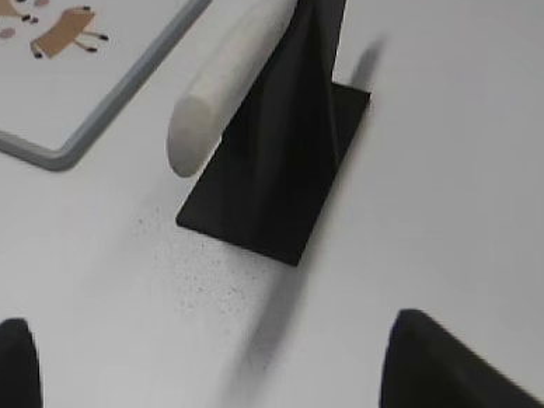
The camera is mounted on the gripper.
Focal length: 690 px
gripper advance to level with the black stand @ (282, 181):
0.289 m.
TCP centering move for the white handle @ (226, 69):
Right: 0.008 m, then up: 0.016 m.
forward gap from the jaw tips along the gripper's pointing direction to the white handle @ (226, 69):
0.175 m.
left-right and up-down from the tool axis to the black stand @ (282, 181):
Right: 0.046 m, then down: 0.075 m.
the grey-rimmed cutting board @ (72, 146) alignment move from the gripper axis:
Left: 0.085 m, then down: 0.063 m.
